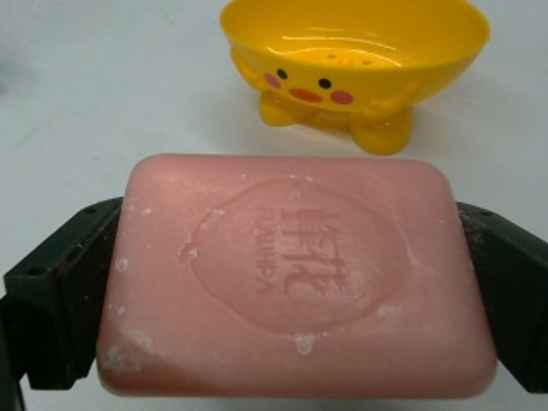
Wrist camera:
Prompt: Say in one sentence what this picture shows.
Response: A gripper's two black jaws hold a pink bar of soap above a pale surface, with a yellow duck-faced dish behind it.

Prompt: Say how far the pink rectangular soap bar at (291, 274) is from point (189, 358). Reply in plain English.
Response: Between the pink rectangular soap bar at (291, 274) and point (189, 358), the distance is 2.4cm.

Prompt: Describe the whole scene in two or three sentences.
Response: A pink rectangular bar of soap with rounded corners and stamped lettering is held between two black gripper jaws. Behind it, a yellow dish with feet and a duck-like face with pink cheeks stands on a plain, pale surface.

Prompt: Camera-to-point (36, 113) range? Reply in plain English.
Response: The image puts point (36, 113) at a depth of 26.7cm.

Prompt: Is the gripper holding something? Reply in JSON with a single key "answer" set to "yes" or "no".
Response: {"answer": "yes"}

